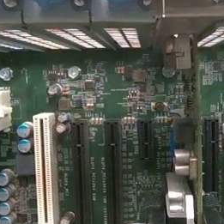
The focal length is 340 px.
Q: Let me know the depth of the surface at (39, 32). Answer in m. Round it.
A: About 0.13 m
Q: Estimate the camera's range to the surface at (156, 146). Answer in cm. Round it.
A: About 22 cm
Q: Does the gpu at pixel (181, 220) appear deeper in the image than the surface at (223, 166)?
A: No
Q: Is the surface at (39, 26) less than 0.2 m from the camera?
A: Yes
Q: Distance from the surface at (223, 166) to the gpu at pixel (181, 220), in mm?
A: About 99 mm
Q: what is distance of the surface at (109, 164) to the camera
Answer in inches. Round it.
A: About 9 in
